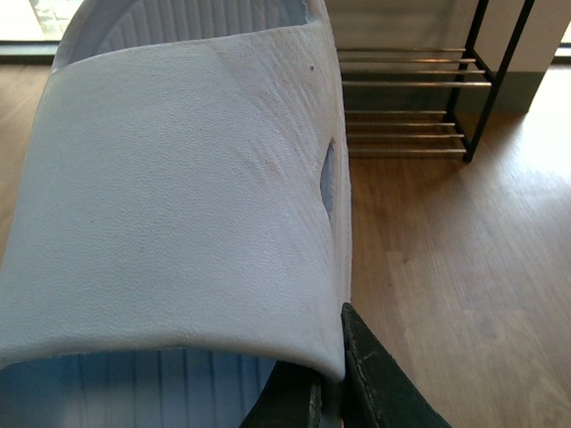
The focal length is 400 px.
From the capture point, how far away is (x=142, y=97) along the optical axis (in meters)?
0.081

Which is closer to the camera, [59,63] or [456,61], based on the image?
[59,63]

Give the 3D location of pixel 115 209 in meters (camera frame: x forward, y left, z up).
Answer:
(0.070, 0.030, 0.001)

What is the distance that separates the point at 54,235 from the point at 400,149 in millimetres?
886

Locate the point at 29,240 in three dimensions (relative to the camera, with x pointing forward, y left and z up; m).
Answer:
(0.075, 0.048, -0.005)

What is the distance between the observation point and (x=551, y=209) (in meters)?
0.763

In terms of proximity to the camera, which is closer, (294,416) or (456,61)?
(294,416)

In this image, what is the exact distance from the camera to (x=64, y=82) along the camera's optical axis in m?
0.093

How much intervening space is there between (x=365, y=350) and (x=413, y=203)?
747mm

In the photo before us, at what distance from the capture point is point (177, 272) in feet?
0.208

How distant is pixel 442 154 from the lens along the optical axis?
0.888 m

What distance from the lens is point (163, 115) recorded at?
0.078m

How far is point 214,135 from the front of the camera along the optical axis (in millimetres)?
76

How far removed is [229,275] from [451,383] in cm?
56.8

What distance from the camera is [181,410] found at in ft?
0.392

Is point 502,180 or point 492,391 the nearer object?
point 492,391

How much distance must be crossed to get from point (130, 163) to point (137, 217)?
0.46 inches
